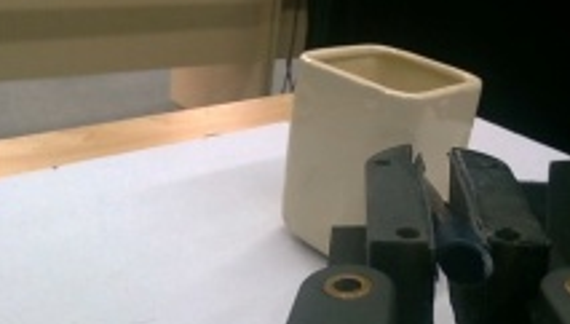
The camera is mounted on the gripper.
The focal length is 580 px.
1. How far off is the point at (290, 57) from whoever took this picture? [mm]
2049 mm
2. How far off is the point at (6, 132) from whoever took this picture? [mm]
2125 mm
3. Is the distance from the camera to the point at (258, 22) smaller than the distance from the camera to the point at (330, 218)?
no
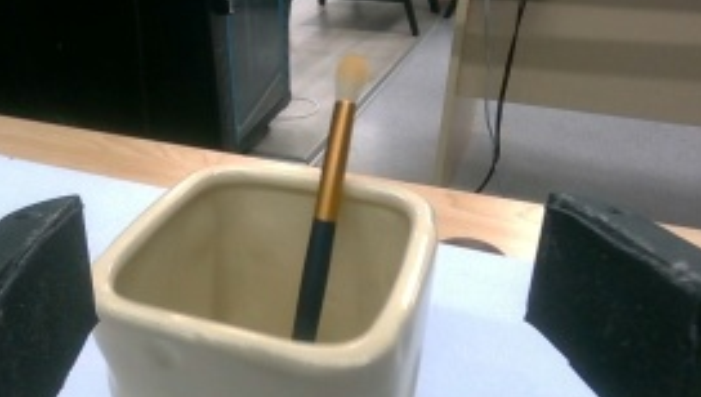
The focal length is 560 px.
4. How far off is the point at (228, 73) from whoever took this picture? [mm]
1561 mm
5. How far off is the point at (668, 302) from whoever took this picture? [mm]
81 mm
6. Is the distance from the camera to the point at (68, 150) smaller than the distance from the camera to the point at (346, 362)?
no
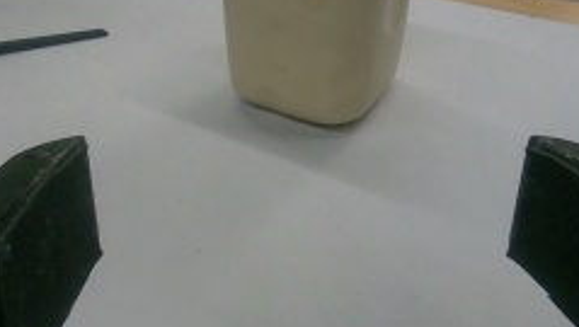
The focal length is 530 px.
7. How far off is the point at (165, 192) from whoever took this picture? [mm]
245 mm
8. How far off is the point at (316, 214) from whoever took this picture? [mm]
234 mm
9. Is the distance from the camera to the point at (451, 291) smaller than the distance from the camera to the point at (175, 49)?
yes
